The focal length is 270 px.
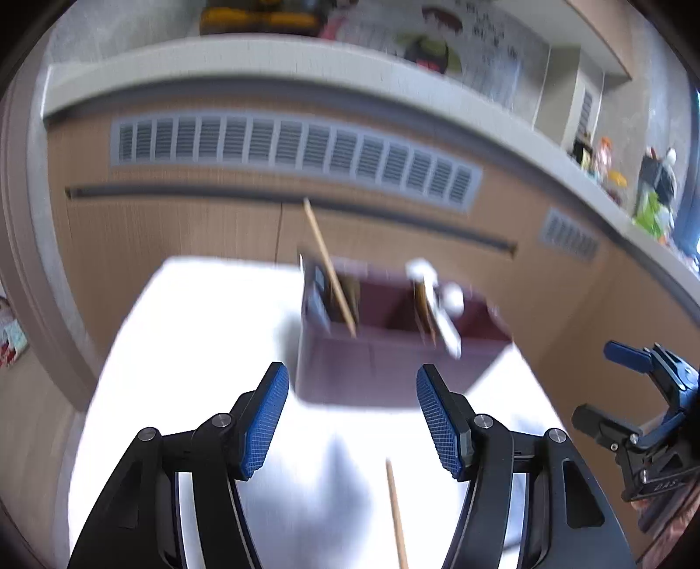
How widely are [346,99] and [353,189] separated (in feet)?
0.43

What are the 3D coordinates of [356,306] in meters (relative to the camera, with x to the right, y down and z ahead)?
(0.005, 0.009, 0.244)

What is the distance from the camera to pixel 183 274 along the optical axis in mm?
330

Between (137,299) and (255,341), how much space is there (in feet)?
1.10

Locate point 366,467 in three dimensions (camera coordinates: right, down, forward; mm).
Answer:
(13, 145, 195)

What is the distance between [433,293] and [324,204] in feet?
0.73

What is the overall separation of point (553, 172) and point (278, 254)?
50.3 cm

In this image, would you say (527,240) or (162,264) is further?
(527,240)

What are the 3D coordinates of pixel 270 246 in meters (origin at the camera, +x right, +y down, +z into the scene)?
(-0.123, -0.076, 0.395)

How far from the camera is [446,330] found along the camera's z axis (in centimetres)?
19.7

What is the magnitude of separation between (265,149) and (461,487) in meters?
0.45

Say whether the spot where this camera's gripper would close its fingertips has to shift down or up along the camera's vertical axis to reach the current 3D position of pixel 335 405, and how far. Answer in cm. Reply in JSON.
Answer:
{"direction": "down", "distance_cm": 6.6}

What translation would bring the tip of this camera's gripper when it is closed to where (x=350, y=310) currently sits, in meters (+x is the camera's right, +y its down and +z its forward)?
(0.000, -0.022, 0.107)

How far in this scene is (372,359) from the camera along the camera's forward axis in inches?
7.55

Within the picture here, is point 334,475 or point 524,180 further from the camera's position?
point 524,180

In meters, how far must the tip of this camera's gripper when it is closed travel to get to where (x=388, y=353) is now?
0.07

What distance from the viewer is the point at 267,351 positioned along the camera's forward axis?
273mm

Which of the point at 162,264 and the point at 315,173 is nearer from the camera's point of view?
the point at 315,173

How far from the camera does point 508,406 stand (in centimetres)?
27.8

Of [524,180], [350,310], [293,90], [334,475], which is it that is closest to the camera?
[334,475]

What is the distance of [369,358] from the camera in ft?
0.63

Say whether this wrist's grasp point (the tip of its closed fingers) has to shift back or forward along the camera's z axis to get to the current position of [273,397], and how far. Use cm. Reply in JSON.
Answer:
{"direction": "back", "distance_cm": 3.3}

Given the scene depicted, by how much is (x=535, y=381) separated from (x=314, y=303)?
1.178 ft

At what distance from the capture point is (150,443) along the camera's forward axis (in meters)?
0.06

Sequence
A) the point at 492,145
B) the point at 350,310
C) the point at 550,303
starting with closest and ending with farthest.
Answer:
1. the point at 350,310
2. the point at 492,145
3. the point at 550,303

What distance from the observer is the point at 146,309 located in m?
0.26

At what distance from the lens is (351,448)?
207 mm
